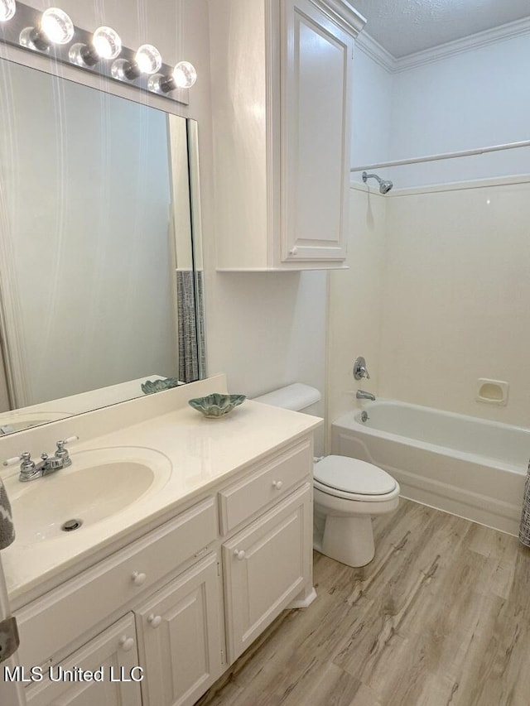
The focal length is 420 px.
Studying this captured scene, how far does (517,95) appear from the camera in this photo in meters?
2.55

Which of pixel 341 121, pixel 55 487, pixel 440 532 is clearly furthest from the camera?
pixel 440 532

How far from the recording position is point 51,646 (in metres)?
0.86

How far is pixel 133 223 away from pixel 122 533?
1.04 m

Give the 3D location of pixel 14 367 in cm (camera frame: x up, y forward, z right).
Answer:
(-4, 125, -74)

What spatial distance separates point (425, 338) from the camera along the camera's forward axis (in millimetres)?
3055

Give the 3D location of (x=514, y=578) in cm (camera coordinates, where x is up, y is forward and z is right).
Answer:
(-102, 189, 113)

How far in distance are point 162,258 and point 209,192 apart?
1.16ft

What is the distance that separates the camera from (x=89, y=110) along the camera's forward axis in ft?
4.38

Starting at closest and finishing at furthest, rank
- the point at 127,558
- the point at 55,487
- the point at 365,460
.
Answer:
the point at 127,558
the point at 55,487
the point at 365,460

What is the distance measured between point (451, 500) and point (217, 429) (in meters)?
1.62

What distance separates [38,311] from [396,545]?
6.42ft

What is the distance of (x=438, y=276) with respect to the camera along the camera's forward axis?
2.93 m

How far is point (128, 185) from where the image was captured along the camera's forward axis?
1475 mm

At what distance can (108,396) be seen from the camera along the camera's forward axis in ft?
4.86

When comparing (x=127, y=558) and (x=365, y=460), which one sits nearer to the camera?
(x=127, y=558)

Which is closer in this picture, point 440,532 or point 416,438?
point 440,532

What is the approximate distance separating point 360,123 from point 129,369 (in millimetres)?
2175

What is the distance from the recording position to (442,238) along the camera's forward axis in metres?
2.88

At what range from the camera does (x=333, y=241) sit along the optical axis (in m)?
1.88

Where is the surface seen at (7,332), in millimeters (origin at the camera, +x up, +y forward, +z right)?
(60, 1220, -747)

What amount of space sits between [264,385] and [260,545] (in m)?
0.88
